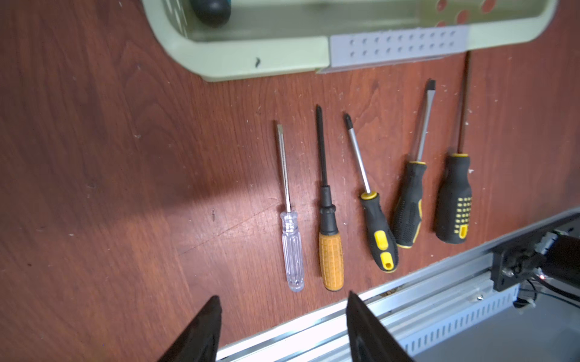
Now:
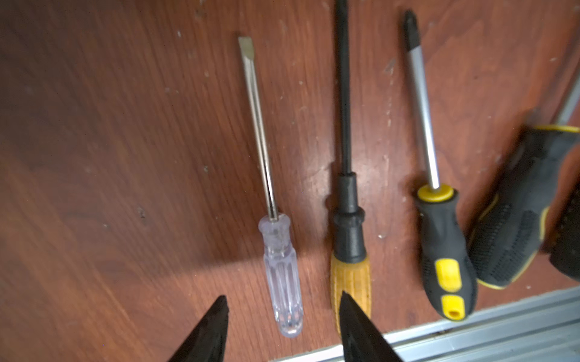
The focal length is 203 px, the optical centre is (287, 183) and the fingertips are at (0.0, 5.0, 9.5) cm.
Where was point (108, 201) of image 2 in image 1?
[195, 205]
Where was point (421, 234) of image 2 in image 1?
[366, 221]
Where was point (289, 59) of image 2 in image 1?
[296, 132]
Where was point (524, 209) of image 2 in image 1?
[411, 201]
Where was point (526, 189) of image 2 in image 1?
[409, 191]
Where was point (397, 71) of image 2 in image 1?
[344, 137]
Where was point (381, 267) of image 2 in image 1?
[347, 244]
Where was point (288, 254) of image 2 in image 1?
[296, 234]
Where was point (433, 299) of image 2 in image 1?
[376, 259]
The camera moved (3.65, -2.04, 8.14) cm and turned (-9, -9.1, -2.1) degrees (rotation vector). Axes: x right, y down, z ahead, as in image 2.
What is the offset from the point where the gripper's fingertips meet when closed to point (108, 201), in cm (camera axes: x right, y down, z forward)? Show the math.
In image 1: (195, 205)
Lens distortion: small
With the camera's turn undone = (195, 205) rotated by (9, 9.1, 2.1) degrees = (232, 170)
Shift in x = 232 - 108 = 124 px
Pixels from centre = 232 - 287 = -55 px
Depth = (focal length * move right - pixels from centre * move ahead) / shift = (203 * 3.65 - (-55) * 8.14) / 124 = (740.95 - (-447.7)) / 124 = 1188.65 / 124 = 9.6 cm
Right of the camera = (x - centre x) * depth / focal length = (108 - 287) * 9.6 / 203 = -8.5 cm
Down from the camera = (y - centre y) * depth / focal length = (201 - 183) * 9.6 / 203 = 0.9 cm
From the fingertips = (right, down, depth) - fingertips = (-8.5, 0.9, 9.6) - (0.0, 5.0, 9.5) = (-8.5, -4.1, 0.1) cm
Would the fingertips close on that exact spot? no
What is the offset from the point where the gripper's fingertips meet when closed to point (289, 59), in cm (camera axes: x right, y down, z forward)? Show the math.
In image 1: (296, 132)
Lens distortion: small
With the camera's turn undone = (296, 132) rotated by (9, 9.1, 2.1) degrees = (333, 96)
Shift in x = 333 - 289 = 44 px
Pixels from centre = 333 - 287 = 46 px
Depth = (focal length * move right - pixels from centre * move ahead) / shift = (203 * 3.65 - 46 * 8.14) / 44 = (740.95 - 374.44) / 44 = 366.51 / 44 = 8.3 cm
Right of the camera ~ 0.1 cm
Down from the camera ~ -4.8 cm
From the fingertips = (right, down, depth) - fingertips = (0.1, -4.8, 8.3) - (0.0, 5.0, 9.5) = (0.1, -9.8, -1.2) cm
Would the fingertips close on that exact spot? no
